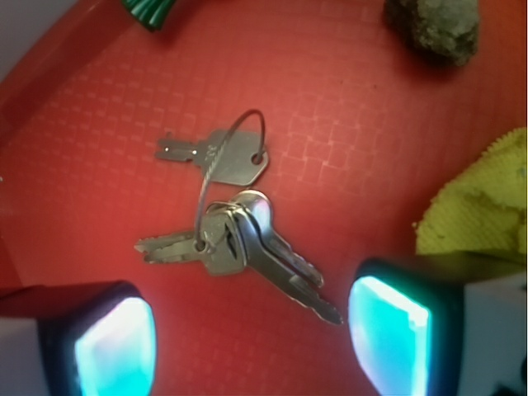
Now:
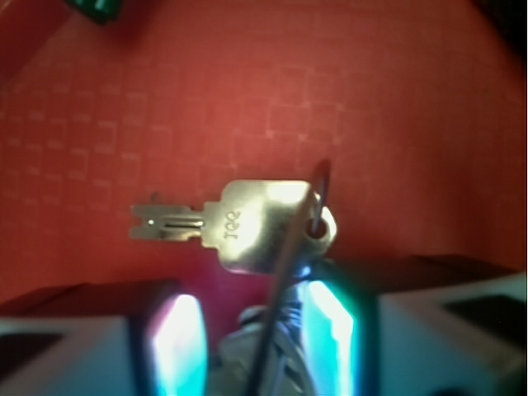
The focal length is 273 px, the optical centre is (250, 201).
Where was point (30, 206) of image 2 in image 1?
[95, 135]
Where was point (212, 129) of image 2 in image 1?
[206, 97]
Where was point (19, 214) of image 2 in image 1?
[87, 139]
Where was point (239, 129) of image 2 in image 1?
[222, 98]
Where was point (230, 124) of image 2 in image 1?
[217, 95]
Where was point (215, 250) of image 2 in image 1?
[199, 167]
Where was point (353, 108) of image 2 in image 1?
[289, 91]
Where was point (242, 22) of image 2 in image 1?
[232, 36]
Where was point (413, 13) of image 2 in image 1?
[336, 34]
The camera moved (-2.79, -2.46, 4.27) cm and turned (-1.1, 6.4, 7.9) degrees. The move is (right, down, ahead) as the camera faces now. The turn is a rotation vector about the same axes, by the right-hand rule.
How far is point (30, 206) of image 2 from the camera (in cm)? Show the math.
Match in image 1: (95, 135)
Lens distortion: too large to triangulate
Depth ≈ 7.6 cm
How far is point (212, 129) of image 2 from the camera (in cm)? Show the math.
Match in image 1: (206, 97)
Lens distortion: small
Without the rotation = (206, 97) rotated by (1.1, -6.4, -7.9) degrees = (159, 97)
Disparity in x = 159 - 212 = -53 px
Pixels from centre = 159 - 250 = -91 px
Depth = (focal length · move right - pixels from centre · move ahead) / disparity = (273 · (-2.79) - (-91) · 4.27) / (-53) = (-761.67 - (-388.57)) / (-53) = -373.1 / (-53) = 7.0 cm
